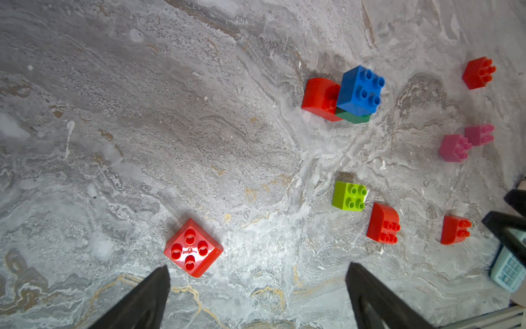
Does nudging the rounded red brick at (320, 98) on its left side, as the camera sees it, move it farther or closer, relative to the glossy red four-stud brick at (194, 247)?
farther
After turning the picture upside down, would the lime brick at (349, 196) end up nearer the top edge than the blue brick at (359, 90)?
yes
In a left-right flipped copy of this picture, which side would the blue brick at (359, 90) be on relative to the glossy red four-stud brick at (194, 247), left or right?
left
Are both of these false from the camera's view: 'the rounded red brick at (320, 98) is left of the gripper' and 'the gripper is right of the rounded red brick at (320, 98)'?
yes
